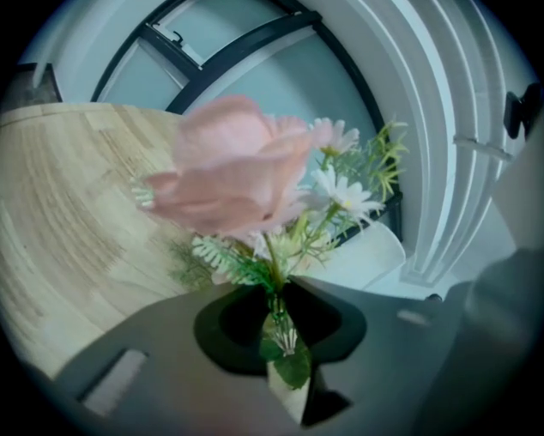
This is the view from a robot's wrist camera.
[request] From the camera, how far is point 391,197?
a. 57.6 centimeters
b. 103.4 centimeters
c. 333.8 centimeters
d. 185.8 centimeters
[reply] b.
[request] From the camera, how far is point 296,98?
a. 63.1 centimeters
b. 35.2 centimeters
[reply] a.
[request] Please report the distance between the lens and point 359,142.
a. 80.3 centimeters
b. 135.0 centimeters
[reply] a.
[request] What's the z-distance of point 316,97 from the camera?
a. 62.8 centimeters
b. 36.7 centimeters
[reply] a.
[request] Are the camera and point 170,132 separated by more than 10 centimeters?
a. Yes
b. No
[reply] a.
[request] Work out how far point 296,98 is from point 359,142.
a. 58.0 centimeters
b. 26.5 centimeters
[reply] a.
